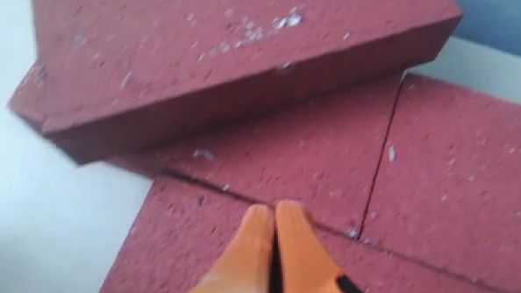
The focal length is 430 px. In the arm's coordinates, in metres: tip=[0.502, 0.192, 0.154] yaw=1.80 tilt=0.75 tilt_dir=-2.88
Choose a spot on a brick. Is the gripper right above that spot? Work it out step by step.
Brick: at (467, 201)
Going straight down, the gripper lands at: (277, 267)
Gap right in the picture ≈ 0.113 m
Gap up in the picture ≈ 0.040 m
Picture right, in the arm's axes = (cos(yaw), sin(yaw)) = (cos(1.80), sin(1.80)) = (-0.227, 0.974)
Picture up, in the arm's axes = (-sin(yaw), cos(yaw)) = (-0.974, -0.227)
Move = gap right × picture right + gap up × picture up = 0.113 × (-0.227, 0.974) + 0.040 × (-0.974, -0.227) = (-0.065, 0.101) m
New position = tip + move = (0.502, 0.192) + (-0.065, 0.101) = (0.437, 0.293) m
Length of the move = √((-0.065)² + 0.101²) = 0.120 m
Lined up (within 0.02 m)? 0.120 ≥ 0.02, so no
